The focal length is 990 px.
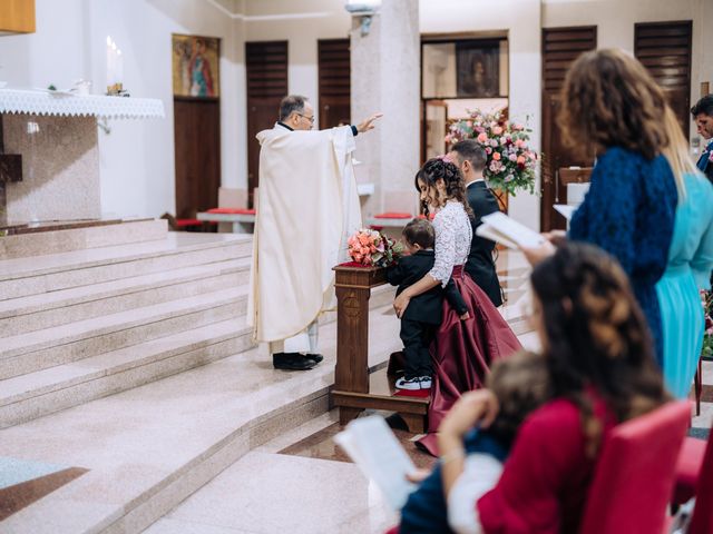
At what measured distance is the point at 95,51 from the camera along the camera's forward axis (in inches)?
397

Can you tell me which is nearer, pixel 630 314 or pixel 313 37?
pixel 630 314

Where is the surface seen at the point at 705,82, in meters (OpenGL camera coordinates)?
(3.94, 2.08, -11.14)

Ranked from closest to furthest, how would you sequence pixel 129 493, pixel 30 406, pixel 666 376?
pixel 666 376, pixel 129 493, pixel 30 406

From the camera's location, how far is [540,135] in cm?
1213

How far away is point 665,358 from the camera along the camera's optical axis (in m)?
2.81

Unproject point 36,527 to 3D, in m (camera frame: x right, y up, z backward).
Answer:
(-1.12, -0.91, -3.44)

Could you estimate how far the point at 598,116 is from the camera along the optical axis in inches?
99.9

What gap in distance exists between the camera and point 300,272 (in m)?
5.84

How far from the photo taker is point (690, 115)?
11.6 metres

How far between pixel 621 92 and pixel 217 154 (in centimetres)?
1077

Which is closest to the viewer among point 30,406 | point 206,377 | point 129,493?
point 129,493

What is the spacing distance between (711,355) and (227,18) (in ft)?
28.0

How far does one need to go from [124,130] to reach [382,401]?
6491 millimetres

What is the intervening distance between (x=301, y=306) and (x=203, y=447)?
1.58m

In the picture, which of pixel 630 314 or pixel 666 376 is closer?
pixel 630 314

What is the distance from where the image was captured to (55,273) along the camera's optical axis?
21.0ft

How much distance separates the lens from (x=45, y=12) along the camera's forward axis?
31.2 ft

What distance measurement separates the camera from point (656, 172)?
2627mm

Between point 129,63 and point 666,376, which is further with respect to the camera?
point 129,63

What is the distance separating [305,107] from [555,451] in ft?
14.2

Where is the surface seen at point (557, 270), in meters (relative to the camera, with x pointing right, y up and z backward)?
(0.39, -0.01, -1.91)

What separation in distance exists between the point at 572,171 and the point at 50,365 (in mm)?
6470
